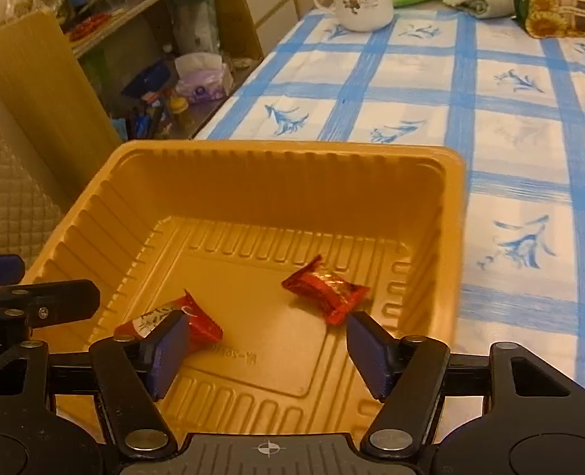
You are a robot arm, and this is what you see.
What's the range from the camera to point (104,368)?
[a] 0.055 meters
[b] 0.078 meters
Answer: [b] 0.078 meters
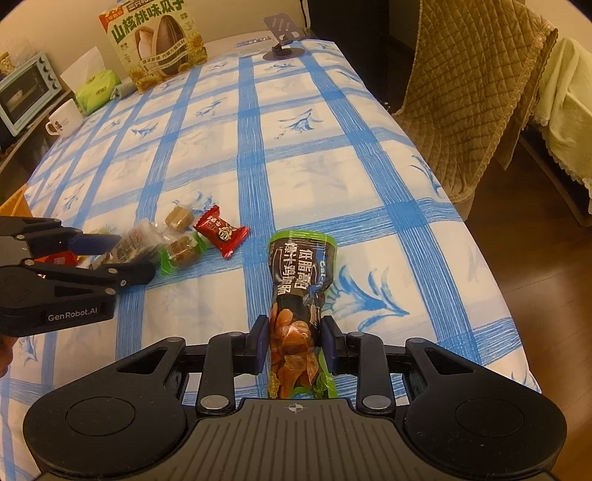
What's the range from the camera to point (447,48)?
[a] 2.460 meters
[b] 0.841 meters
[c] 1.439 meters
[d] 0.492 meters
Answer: [d] 0.492 meters
